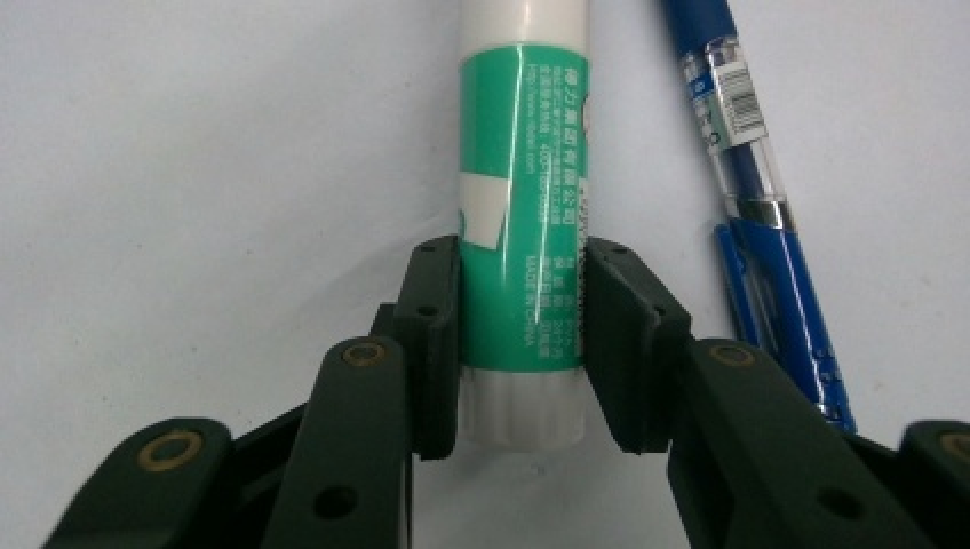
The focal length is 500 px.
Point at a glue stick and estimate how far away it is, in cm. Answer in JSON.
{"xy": [522, 35], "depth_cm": 8.0}
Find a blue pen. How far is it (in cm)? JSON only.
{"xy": [778, 319], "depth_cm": 10.2}
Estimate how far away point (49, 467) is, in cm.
11.2
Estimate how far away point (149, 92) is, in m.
0.110
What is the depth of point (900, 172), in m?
0.110
